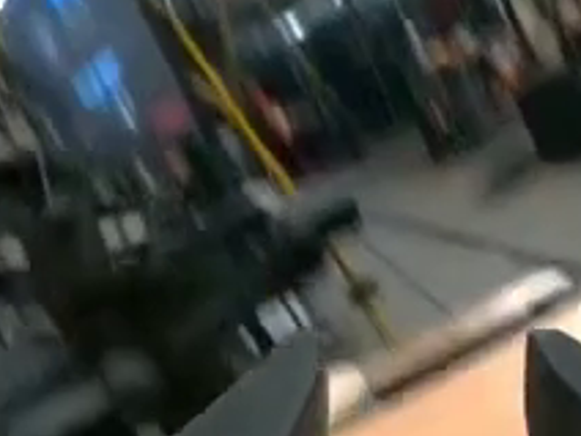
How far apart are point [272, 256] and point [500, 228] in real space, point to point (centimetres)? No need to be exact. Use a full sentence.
The segment joining point [272, 256] and point [500, 228] has a length of 326 cm.
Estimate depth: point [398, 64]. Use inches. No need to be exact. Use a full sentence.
Point [398, 64] is at a depth of 193 in.
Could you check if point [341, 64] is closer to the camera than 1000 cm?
yes
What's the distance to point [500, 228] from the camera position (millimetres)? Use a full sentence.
From the viewpoint of this photo, point [500, 228] is 4003 mm away.
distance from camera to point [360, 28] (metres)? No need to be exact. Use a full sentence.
Point [360, 28] lies at roughly 4.86 m from the camera.
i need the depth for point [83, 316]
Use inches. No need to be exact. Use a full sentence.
Measured from the camera, point [83, 316] is 28 in away.
